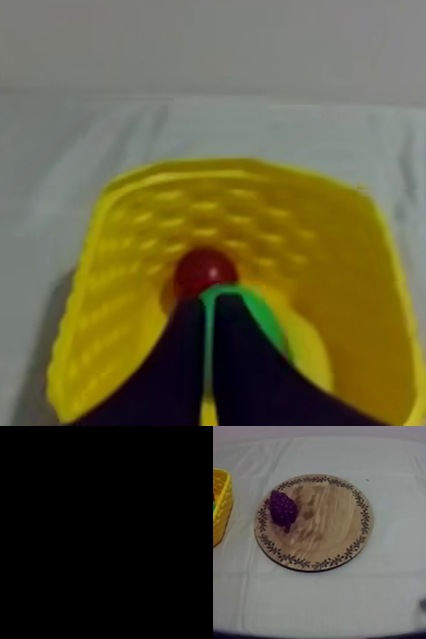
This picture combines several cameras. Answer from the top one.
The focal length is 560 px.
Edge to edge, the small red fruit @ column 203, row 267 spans 44 mm.
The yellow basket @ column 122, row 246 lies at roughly 393 mm from the camera.
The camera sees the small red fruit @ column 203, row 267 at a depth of 411 mm.
